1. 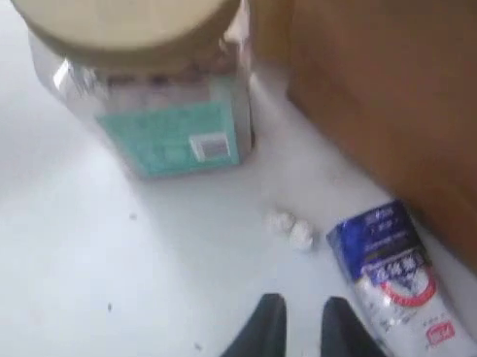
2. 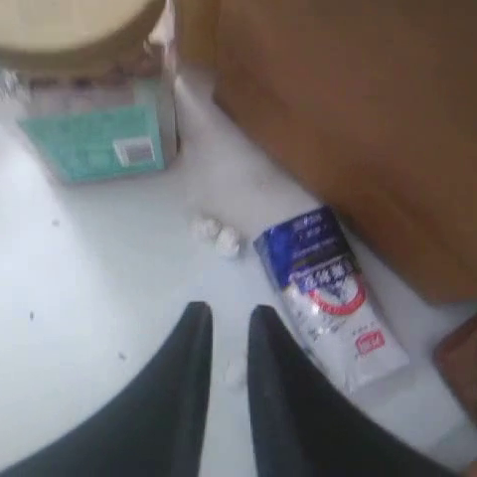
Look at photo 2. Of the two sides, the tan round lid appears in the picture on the left.
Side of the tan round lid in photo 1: left.
